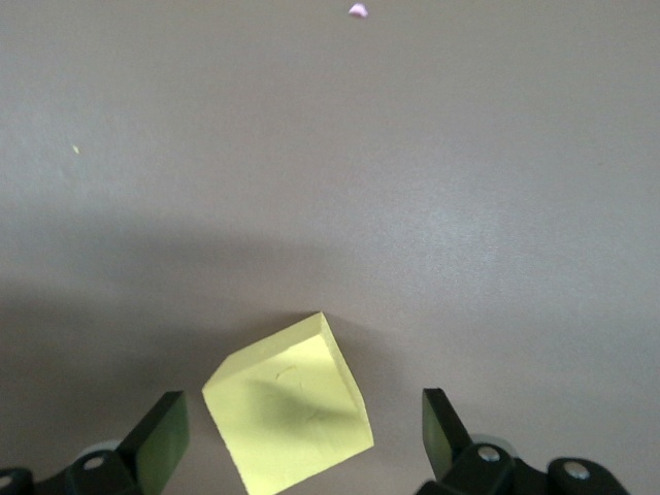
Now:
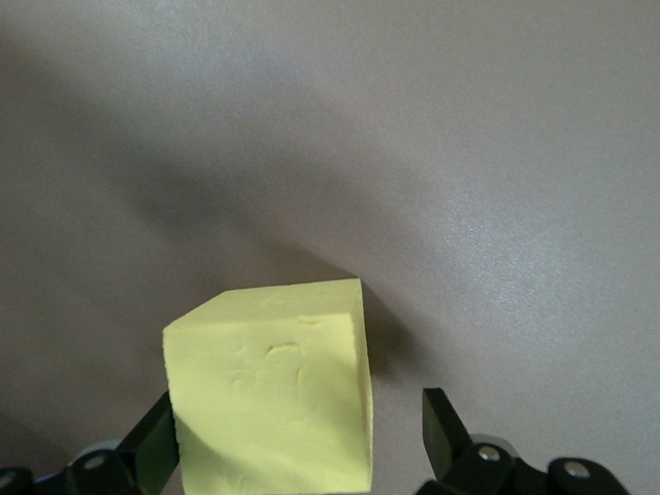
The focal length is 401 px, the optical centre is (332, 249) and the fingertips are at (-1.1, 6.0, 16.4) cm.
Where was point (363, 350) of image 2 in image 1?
[339, 357]
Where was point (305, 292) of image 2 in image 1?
[286, 334]
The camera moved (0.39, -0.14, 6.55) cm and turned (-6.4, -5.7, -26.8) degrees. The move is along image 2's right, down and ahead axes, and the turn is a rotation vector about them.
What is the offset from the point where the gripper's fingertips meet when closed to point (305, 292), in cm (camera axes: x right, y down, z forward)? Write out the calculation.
Match in image 1: (286, 334)
Lens distortion: too large to triangulate
Depth by eye: about 16.0 cm
Right of the camera = (x - centre x) * depth / focal length = (305 - 332) * 16.0 / 401 = -1.1 cm
Down from the camera = (y - centre y) * depth / focal length = (292 - 249) * 16.0 / 401 = 1.7 cm
Offset = (right, down, depth) - fingertips = (-1.1, 1.7, 16.0) - (-1.1, 6.0, 16.4) = (0.0, -4.3, -0.4) cm
Is that point where the fingertips would close? no
